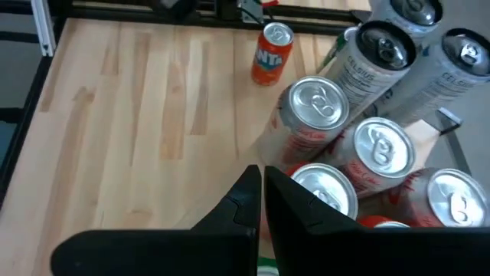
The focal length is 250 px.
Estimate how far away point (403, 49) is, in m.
0.210
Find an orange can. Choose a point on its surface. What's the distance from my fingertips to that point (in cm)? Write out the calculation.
Where the fingertips would meet: at (267, 177), depth ≈ 10.9 cm
Orange can: at (272, 44), depth ≈ 43.2 cm
Forward = object depth - fingertip depth = 43.2 - 10.9 = 32.3 cm
Right of the fingertips ≈ 4.0 cm
Down from the fingertips ≈ -17.6 cm
Distance = sqrt(forward^2 + right^2 + down^2) = sqrt(32.3^2 + 4.0^2 + (-17.6)^2) = 37.0 cm
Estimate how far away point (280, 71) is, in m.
0.499
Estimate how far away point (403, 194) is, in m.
0.212
